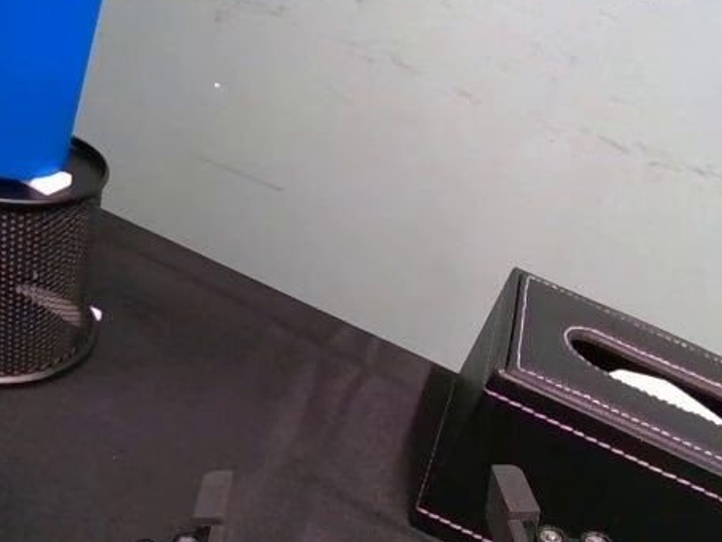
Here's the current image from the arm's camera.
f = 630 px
distance from camera to pixel x=683, y=207:
25.6 inches
depth at the black tissue box at pixel x=635, y=458:
10.1 inches
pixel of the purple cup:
no purple cup visible
